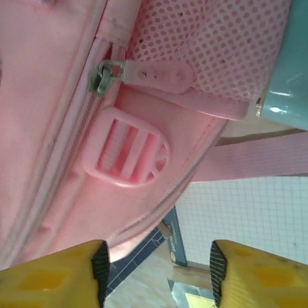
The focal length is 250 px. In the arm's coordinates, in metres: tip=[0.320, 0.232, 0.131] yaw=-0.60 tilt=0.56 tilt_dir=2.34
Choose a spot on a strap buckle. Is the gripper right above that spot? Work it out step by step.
Strap buckle: at (127, 154)
Going straight down, the gripper lands at: (241, 158)
Error right in the image ≈ -0.032 m
Error up in the image ≈ 0.025 m
Image right, in the arm's axes = (cos(yaw), sin(yaw)) = (cos(-0.60), sin(-0.60)) = (0.825, -0.565)
Image up, in the arm's axes = (-sin(yaw), cos(yaw)) = (0.565, 0.825)
Move = error right × image right + error up × image up = -0.032 × (0.825, -0.565) + 0.025 × (0.565, 0.825) = (-0.012, 0.039) m
New position = tip + move = (0.320, 0.232) + (-0.012, 0.039) = (0.308, 0.271) m
Length of the move = √((-0.012)² + 0.039²) = 0.041 m
Lined up (within 0.02 m)? 0.041 ≥ 0.02, so no
